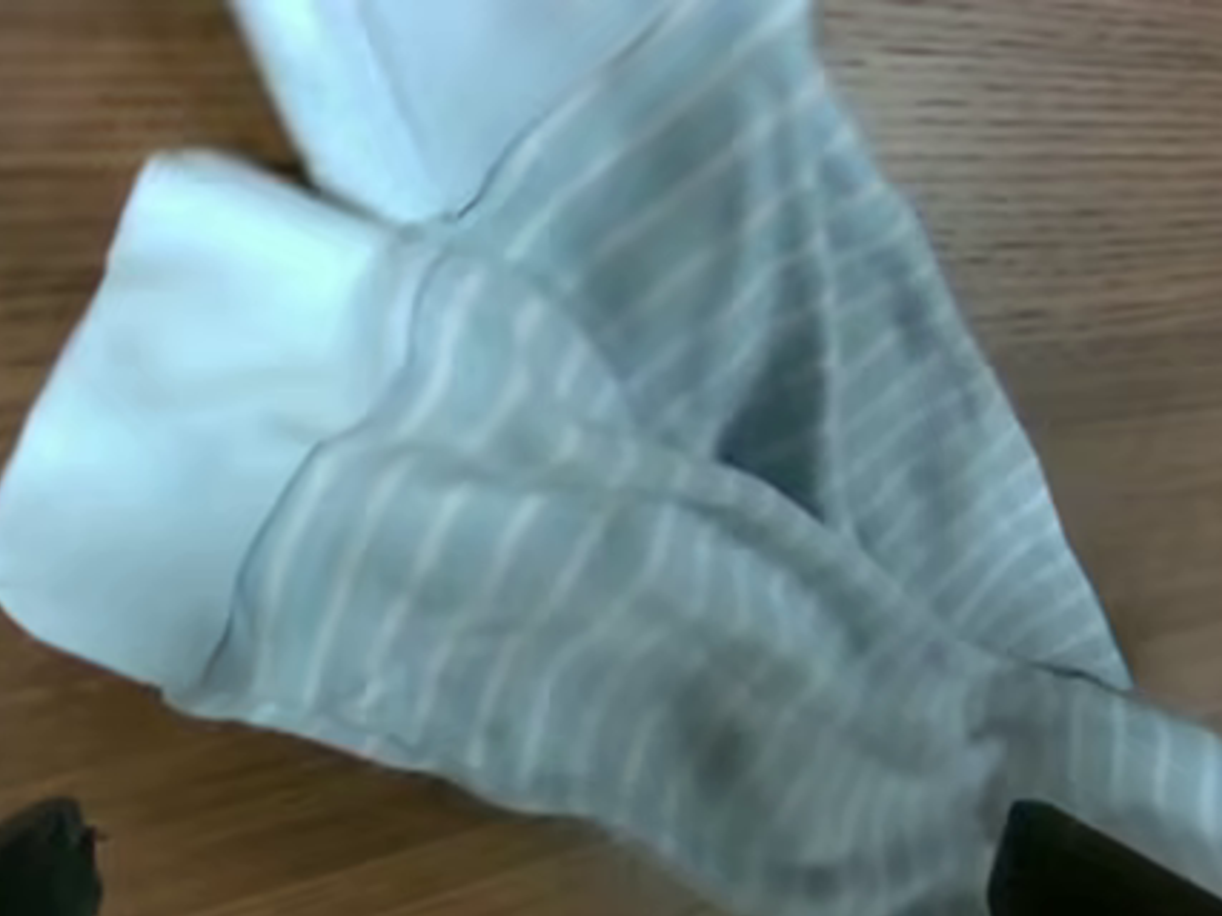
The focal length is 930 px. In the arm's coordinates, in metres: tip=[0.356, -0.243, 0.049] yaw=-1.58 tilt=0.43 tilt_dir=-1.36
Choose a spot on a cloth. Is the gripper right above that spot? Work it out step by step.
Cloth: pixel (528, 485)
Going straight down, the gripper lands at: (396, 616)
Error right in the image ≈ 0.021 m
Error up in the image ≈ 0.019 m
Image right, in the arm's axes = (cos(yaw), sin(yaw)) = (cos(-1.58), sin(-1.58)) = (-0.009, -1.000)
Image up, in the arm's axes = (-sin(yaw), cos(yaw)) = (1.000, -0.009)
Move = error right × image right + error up × image up = 0.021 × (-0.009, -1.000) + 0.019 × (1.000, -0.009) = (0.019, -0.021) m
Goal = tip + move = (0.356, -0.243) + (0.019, -0.021) = (0.375, -0.264) m
Length of the move = √(0.019² + (-0.021)²) = 0.028 m
Lined up (within 0.02 m)? 0.028 ≥ 0.02, so no
